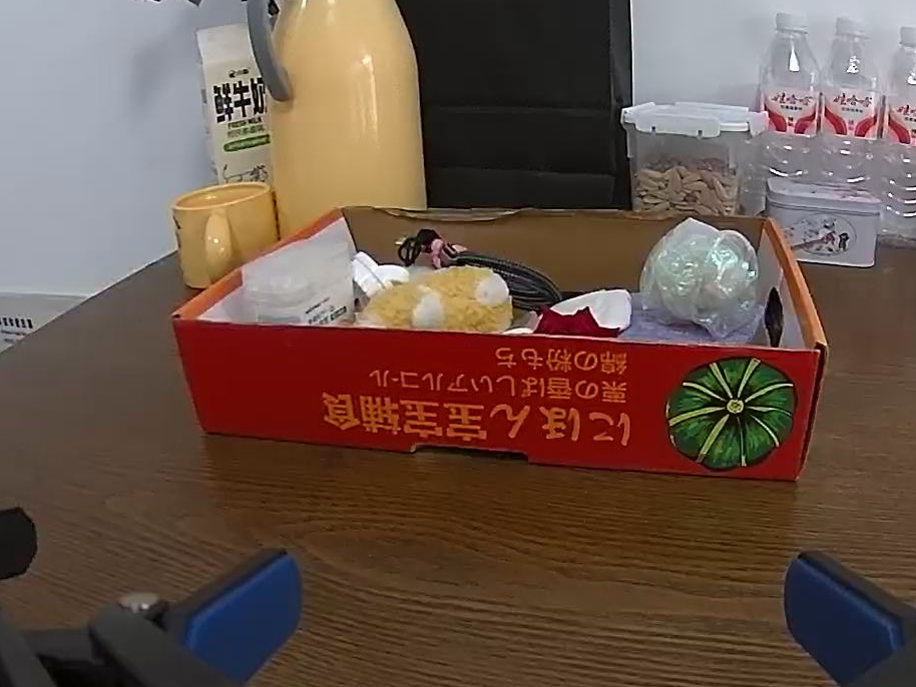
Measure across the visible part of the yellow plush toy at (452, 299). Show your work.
True size ≈ 8.5 cm
Endpoints: (368, 299), (511, 299)
Apparent size = 511 - 368 = 143 px
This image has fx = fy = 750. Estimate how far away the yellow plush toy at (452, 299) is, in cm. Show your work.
Depth = focal length * true size / apparent size = 750 * 8.5 / 143 = 44.6 cm
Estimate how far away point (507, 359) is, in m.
0.333
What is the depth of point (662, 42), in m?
0.712
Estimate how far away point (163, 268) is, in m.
0.681
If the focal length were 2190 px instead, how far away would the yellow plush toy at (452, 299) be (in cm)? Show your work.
Depth = focal length * true size / apparent size = 2190 * 8.5 / 143 = 130.2 cm
